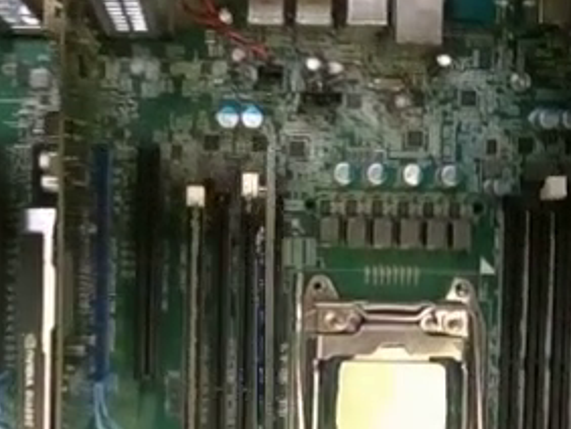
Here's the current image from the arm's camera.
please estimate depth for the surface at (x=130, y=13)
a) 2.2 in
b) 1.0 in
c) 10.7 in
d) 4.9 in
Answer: c
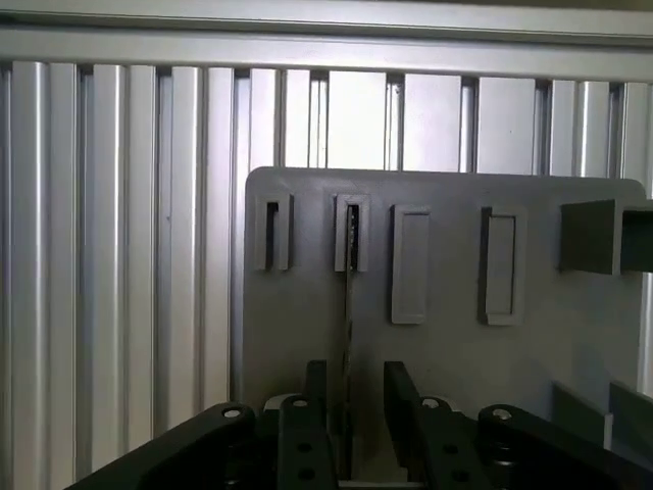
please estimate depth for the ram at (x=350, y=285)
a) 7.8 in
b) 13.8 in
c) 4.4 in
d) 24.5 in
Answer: a
